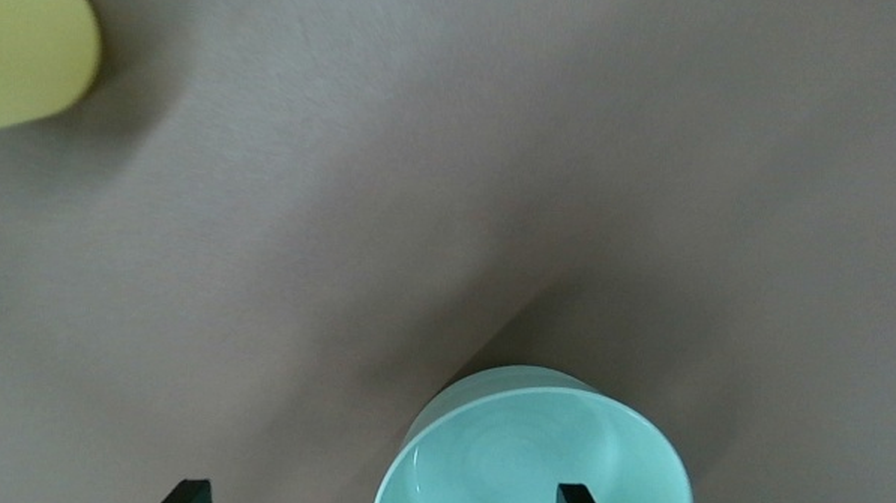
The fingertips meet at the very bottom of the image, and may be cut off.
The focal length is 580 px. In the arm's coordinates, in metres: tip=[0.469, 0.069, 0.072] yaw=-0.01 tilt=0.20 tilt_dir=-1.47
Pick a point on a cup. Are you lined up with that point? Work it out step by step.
Cup: pixel (17, 23)
Going straight down, the gripper lands at: (393, 370)
Gap right in the picture ≈ -0.090 m
Gap up in the picture ≈ 0.127 m
Picture right, in the arm's axes = (cos(yaw), sin(yaw)) = (cos(-0.01), sin(-0.01)) = (1.000, -0.010)
Picture up, in the arm's axes = (-sin(yaw), cos(yaw)) = (0.010, 1.000)
Move = gap right · picture right + gap up · picture up = -0.090 · (1.000, -0.010) + 0.127 · (0.010, 1.000) = (-0.089, 0.128) m
Target = tip + move = (0.469, 0.069) + (-0.089, 0.128) = (0.380, 0.197) m
Length of the move = √((-0.089)² + 0.128²) = 0.156 m
Lined up (within 0.02 m)? 0.156 ≥ 0.02, so no
